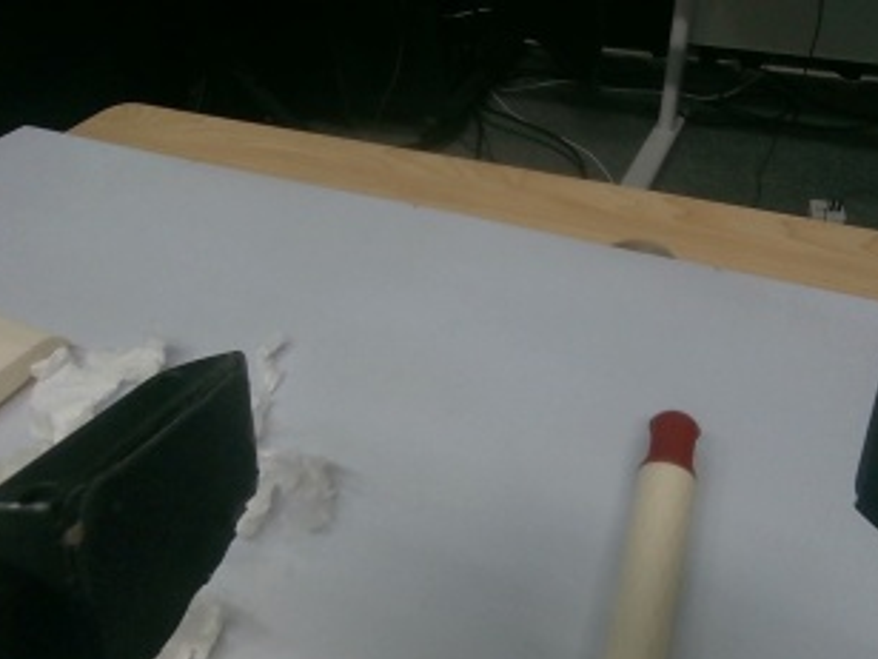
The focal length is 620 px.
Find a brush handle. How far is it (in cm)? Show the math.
Pixel: (654, 557)
Opposite edges: (626, 545), (681, 555)
Size in pixels = √((681 - 626)² + (555 - 545)²) = 56 px
Physical size ≈ 2.1 cm
Distance from the camera = focal length · physical size / size in pixels = 620 · 2.1 / 56 = 23.2 cm
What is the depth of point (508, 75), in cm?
201.0
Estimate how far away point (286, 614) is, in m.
0.23
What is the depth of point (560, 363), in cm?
31.5
